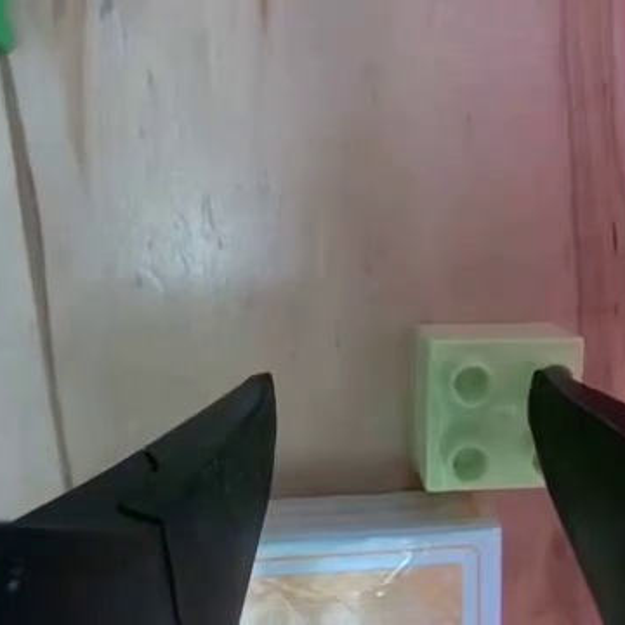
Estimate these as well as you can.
<question>Sideways, where's the card pack at pixel 365,582 compared to the fingertips? Tell me briefly.</question>
<answer>Probably 10 mm to the left.</answer>
<question>Give me the in-plane correction for aiming the gripper at the pale green brick at pixel 499,426. Answer in a sentence.</question>
<answer>Jog 17 mm to the right and 5 mm down.</answer>
<question>in my own camera frame should I move up or down so I'm pointing straight at the card pack at pixel 365,582
Answer in a sentence.</question>
<answer>It's down.</answer>
